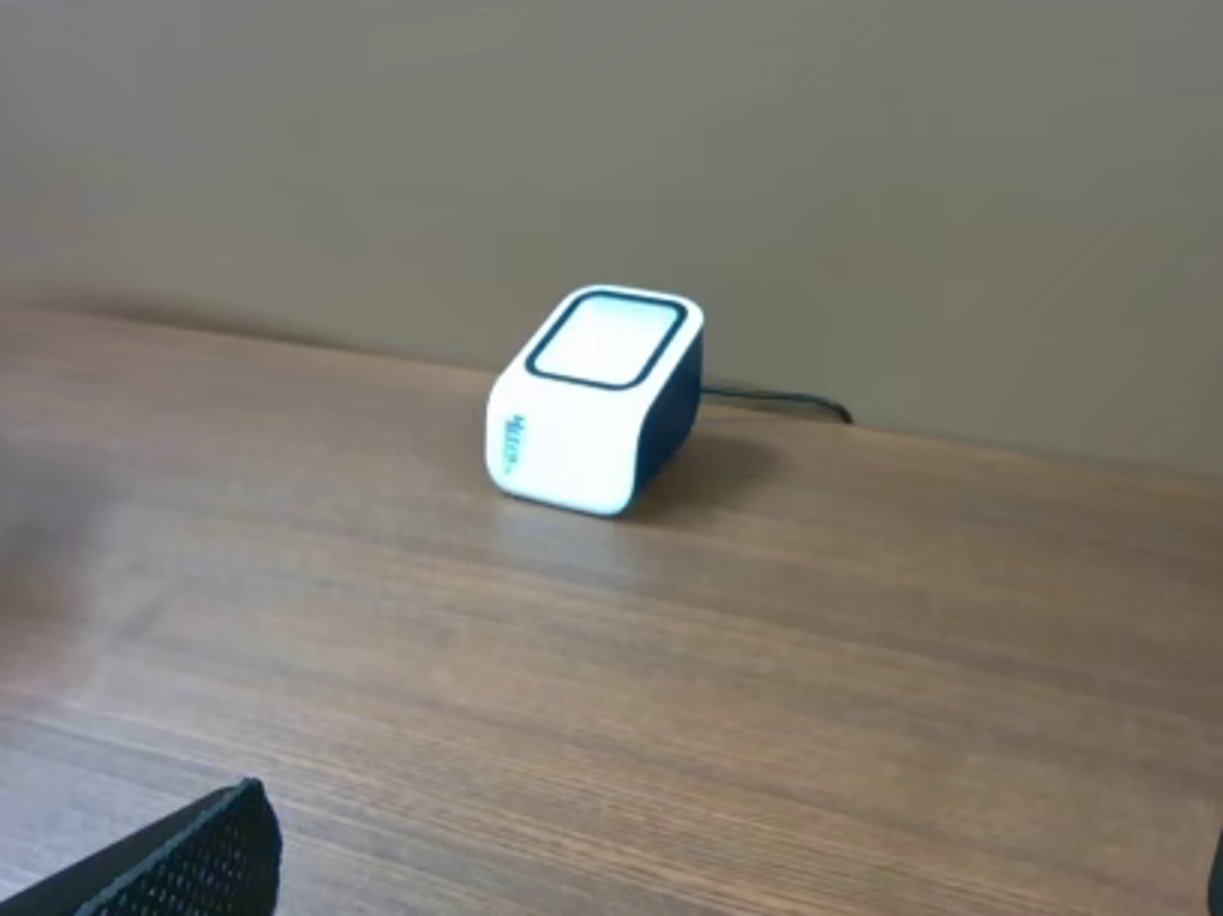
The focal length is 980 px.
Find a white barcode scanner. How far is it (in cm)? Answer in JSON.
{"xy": [596, 391], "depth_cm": 50.3}
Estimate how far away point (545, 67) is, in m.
0.585
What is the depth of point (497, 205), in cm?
63.6
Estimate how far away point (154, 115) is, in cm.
67.4
